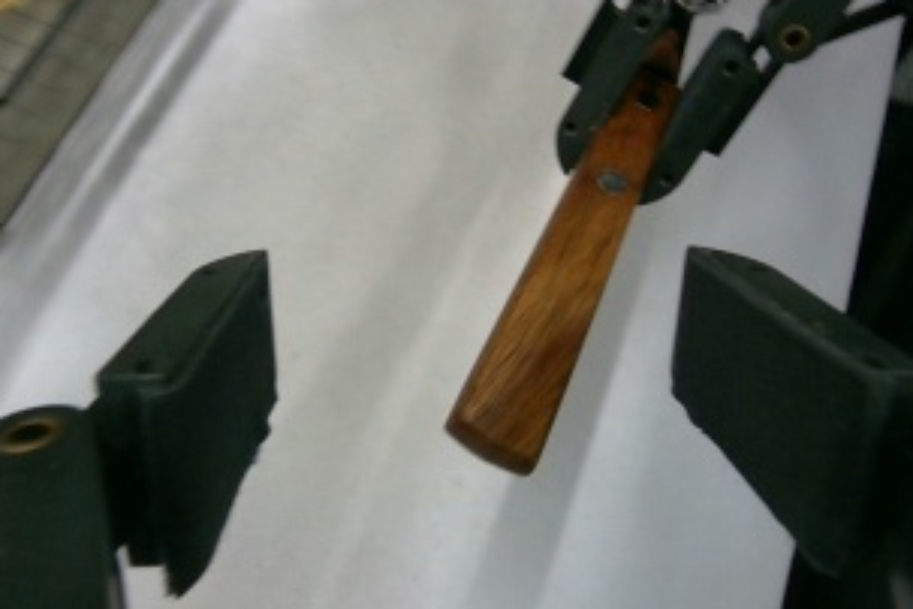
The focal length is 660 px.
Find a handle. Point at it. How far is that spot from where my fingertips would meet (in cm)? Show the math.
Where the fingertips would meet: pixel (480, 291), depth: about 11.4 cm
Handle: pixel (516, 387), depth: about 11.0 cm
Ahead = object depth - fingertip depth = 11.0 - 11.4 = -0.4 cm
Right of the fingertips: about 0.6 cm
Down from the fingertips: about 1.6 cm
Total distance = sqrt(ahead^2 + right^2 + down^2) = sqrt((-0.4)^2 + 0.6^2 + 1.6^2) = 1.8 cm
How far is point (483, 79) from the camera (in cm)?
21.9
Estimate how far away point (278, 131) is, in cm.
20.9
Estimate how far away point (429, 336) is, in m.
0.19
